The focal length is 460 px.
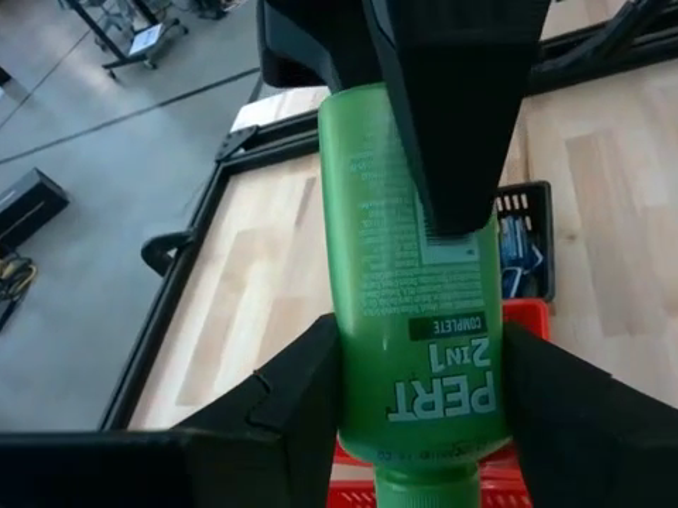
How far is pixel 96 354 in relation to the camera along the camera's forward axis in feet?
6.60

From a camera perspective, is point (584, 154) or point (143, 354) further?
point (143, 354)

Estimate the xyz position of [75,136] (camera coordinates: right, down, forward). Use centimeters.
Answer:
(-201.6, -90.7, 367.9)

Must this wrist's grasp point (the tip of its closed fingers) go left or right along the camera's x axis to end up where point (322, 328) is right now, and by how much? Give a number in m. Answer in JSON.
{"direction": "left", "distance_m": 0.023}

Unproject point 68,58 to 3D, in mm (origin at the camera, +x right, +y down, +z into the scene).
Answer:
(-2812, -2045, 5003)

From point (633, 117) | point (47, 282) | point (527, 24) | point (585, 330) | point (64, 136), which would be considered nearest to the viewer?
point (527, 24)

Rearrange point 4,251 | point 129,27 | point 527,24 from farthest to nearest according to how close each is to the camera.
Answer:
point 129,27 > point 4,251 > point 527,24

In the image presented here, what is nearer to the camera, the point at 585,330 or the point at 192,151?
the point at 585,330

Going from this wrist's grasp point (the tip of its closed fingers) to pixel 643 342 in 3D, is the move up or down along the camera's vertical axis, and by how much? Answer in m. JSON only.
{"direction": "down", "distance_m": 0.041}

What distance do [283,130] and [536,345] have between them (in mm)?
626

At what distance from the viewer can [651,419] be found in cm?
5.7

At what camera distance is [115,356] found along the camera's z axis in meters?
1.94

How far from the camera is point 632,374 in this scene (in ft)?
0.95

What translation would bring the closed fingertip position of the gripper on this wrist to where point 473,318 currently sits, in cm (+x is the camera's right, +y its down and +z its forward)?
(0.8, -0.7, -1.9)

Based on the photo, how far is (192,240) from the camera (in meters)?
0.60

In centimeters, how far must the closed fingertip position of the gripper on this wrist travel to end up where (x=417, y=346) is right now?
2.1

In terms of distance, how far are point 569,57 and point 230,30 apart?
3618 millimetres

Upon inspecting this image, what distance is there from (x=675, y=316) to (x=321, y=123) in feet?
1.04

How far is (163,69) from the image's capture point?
370.5 cm

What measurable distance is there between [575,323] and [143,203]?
8.551ft

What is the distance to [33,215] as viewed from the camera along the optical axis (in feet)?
10.21

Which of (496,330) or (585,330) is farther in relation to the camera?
(585,330)

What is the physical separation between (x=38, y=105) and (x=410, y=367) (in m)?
5.48

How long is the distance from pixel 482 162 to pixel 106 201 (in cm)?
309.8

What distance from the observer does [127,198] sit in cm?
271.9

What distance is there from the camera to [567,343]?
32.3cm

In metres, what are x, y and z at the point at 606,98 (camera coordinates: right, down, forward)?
(0.274, -0.160, 0.445)
